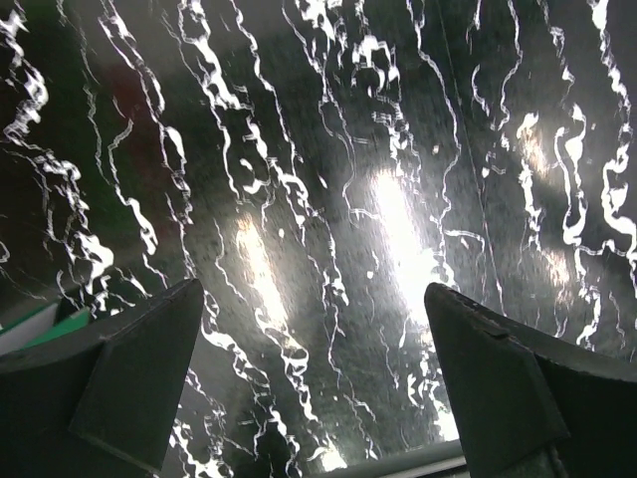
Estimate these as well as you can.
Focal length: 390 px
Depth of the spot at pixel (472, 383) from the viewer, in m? Around 0.108 m.
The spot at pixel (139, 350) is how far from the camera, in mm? The depth is 99 mm.
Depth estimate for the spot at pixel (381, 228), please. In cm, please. About 35.2 cm from the camera.
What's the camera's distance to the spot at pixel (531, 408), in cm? Depth: 7.7 cm.
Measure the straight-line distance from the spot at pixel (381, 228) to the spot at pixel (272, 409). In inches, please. Best guess: 8.4 in.
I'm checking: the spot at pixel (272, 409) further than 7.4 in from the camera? Yep
